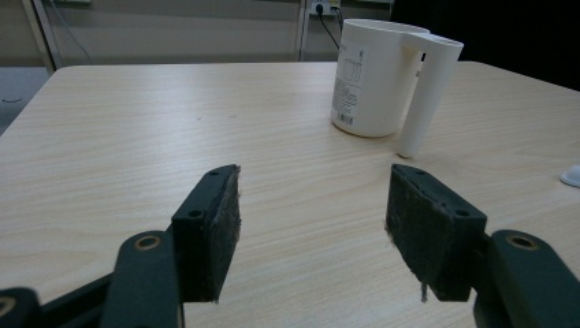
the mug width	8.9 centimeters
measured depth of the mug	23.1 centimeters
